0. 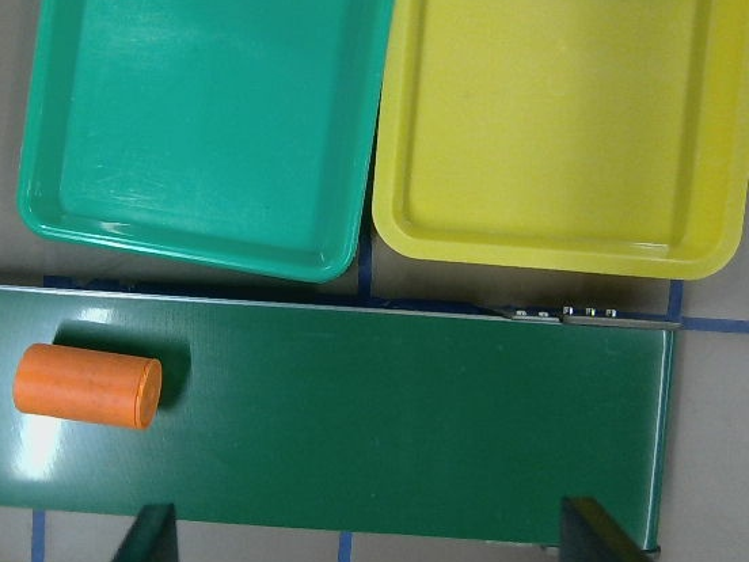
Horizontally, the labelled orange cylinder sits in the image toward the left.
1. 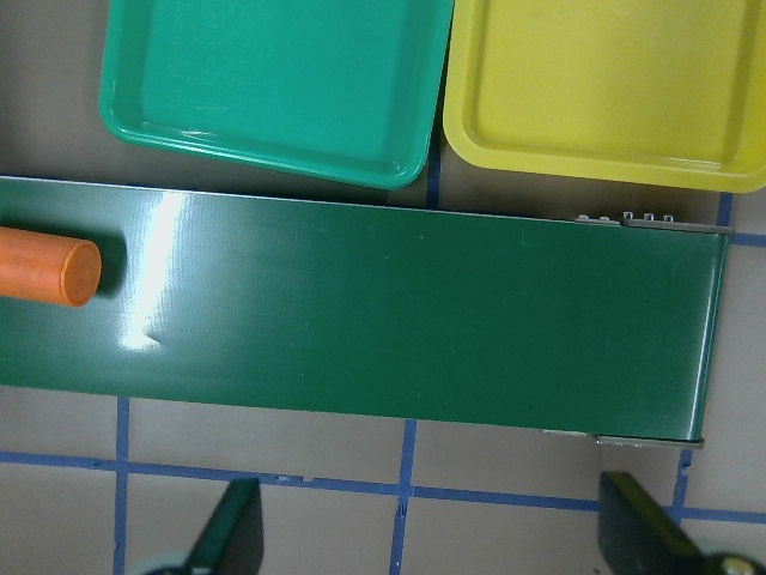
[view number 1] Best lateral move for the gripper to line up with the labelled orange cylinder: left.
